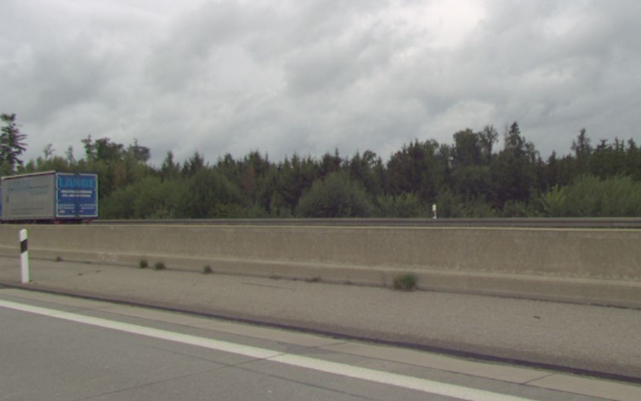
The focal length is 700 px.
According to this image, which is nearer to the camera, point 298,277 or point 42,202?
point 298,277

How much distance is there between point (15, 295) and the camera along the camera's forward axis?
44.6 feet

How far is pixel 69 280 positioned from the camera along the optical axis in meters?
14.9

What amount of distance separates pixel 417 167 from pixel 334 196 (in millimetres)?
17902

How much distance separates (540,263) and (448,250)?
4.67ft

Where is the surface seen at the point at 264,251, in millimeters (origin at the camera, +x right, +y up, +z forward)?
(-992, -883, 12641)

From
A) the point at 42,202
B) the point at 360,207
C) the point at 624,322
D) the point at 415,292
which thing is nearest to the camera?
the point at 624,322

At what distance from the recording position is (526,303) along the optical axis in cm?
860

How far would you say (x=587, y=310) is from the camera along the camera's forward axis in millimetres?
7994

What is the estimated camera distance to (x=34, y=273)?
654 inches

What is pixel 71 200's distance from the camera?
39.1m

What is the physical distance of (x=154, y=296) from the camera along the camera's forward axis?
12.1m

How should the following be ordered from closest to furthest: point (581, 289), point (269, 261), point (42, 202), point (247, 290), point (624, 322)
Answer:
point (624, 322)
point (581, 289)
point (247, 290)
point (269, 261)
point (42, 202)

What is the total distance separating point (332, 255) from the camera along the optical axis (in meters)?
11.4

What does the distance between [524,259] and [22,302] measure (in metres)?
8.39

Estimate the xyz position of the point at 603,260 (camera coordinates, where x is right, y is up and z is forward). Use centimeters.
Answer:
(341, -70, 820)

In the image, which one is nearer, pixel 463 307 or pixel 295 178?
pixel 463 307

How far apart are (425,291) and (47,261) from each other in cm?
1200

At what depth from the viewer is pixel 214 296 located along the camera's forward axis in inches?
450

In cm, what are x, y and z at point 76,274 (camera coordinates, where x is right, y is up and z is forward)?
(-534, -158, 1577)

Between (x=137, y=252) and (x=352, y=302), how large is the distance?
731cm

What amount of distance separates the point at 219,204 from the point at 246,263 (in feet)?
223

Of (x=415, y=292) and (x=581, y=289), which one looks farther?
(x=415, y=292)
